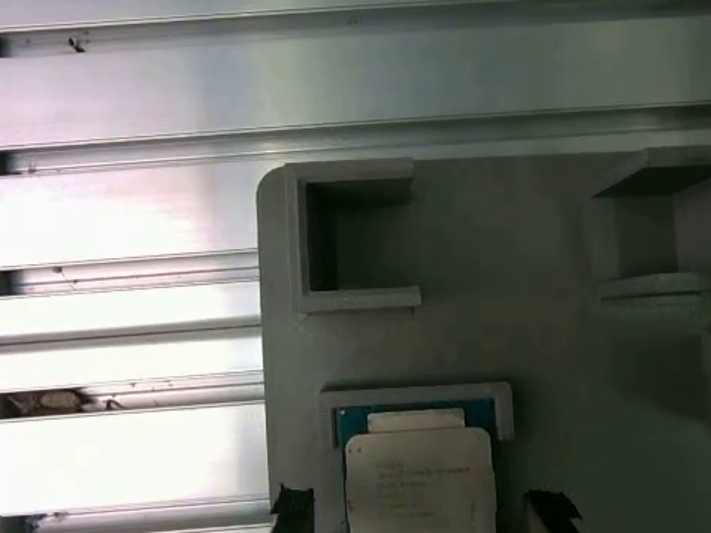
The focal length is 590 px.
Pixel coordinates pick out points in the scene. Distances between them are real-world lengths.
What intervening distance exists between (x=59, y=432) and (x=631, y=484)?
0.607 feet

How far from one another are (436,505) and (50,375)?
0.131 meters

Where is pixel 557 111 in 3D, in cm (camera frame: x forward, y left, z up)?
(19.7, -6.8, 5.2)

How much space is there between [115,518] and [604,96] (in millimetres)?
214

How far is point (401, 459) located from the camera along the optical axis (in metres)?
0.170

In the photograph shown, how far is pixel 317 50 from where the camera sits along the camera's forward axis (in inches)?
7.90

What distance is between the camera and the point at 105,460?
19.3 centimetres

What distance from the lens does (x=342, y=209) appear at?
0.622 feet

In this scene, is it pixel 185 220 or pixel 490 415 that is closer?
pixel 490 415

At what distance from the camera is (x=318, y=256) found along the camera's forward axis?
0.542 feet

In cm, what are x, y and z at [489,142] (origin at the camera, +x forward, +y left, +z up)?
(19.9, -4.5, 4.2)

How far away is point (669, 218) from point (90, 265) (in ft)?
0.623

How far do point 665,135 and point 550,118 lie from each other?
0.131ft

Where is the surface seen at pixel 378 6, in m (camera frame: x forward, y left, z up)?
(0.202, -0.008, 0.088)

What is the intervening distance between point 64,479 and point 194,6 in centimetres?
16.2

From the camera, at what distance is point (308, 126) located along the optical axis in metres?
0.198

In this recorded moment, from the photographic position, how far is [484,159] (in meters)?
0.190

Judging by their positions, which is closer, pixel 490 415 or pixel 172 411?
pixel 490 415

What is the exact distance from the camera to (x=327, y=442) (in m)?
0.174

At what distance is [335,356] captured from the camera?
18.6 centimetres

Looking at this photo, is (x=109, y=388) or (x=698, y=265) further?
(x=109, y=388)
